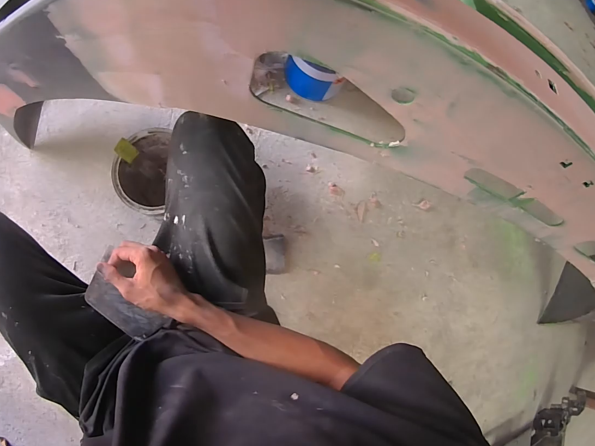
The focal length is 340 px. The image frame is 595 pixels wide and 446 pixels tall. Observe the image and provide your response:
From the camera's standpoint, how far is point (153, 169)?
63.2 centimetres

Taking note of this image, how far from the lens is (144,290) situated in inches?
15.78

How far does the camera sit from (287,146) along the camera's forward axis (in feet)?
2.761

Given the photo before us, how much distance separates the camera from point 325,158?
33.48 inches

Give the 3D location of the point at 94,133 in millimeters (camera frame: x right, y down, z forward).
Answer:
(-526, -238, 745)

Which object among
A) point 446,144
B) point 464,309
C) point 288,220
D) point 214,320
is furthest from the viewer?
point 464,309

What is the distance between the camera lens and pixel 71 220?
0.704 metres

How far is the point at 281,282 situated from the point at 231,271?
365mm

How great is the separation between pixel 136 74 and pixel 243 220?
0.258m

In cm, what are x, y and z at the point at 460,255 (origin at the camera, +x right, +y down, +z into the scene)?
(50.5, 9.9, 94.0)

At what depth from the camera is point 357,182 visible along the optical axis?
0.867 metres

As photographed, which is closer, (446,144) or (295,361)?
(446,144)

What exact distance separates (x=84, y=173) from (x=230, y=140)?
1.599ft

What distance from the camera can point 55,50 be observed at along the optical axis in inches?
9.51

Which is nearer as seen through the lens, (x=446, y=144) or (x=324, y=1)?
(x=324, y=1)

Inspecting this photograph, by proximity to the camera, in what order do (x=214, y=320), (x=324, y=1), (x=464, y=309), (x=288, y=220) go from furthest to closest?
1. (x=464, y=309)
2. (x=288, y=220)
3. (x=214, y=320)
4. (x=324, y=1)

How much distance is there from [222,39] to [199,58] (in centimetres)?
3.4

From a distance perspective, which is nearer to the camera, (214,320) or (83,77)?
(83,77)

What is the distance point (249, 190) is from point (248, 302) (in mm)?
164

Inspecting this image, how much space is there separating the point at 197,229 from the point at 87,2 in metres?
0.332

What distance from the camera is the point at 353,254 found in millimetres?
850

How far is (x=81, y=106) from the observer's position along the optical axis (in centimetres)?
73.5

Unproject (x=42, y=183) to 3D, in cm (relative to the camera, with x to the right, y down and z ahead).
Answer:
(-66.0, -10.1, 69.4)
